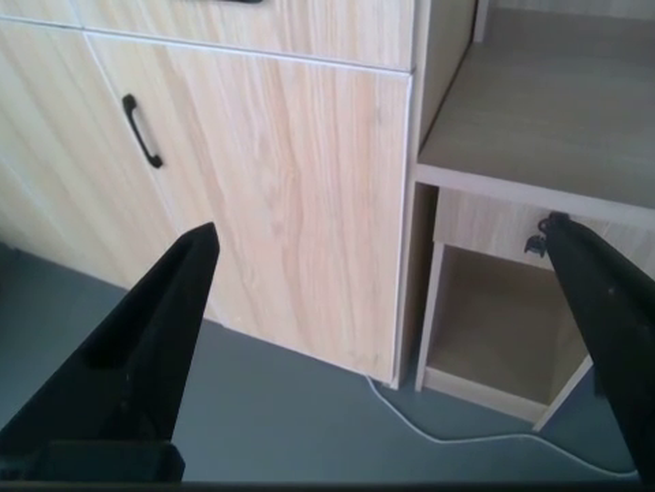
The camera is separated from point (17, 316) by 1193 millimeters.
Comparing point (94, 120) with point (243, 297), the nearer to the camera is point (94, 120).
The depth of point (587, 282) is 108 millimeters.
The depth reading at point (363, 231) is 637 millimeters.
